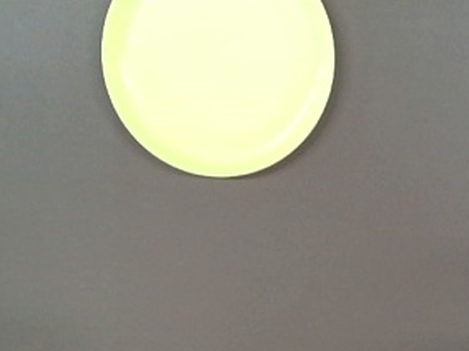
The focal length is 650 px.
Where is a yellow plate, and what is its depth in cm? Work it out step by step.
Pixel: (218, 44)
Endpoints: (102, 54), (333, 54)
Apparent span = 333 - 102 = 231 px
Real span: about 18.5 cm
Depth = focal length * real span / apparent span = 650 * 18.5 / 231 = 52.1 cm
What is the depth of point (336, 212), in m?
0.560
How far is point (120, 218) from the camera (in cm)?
56.4
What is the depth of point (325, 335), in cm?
59.1
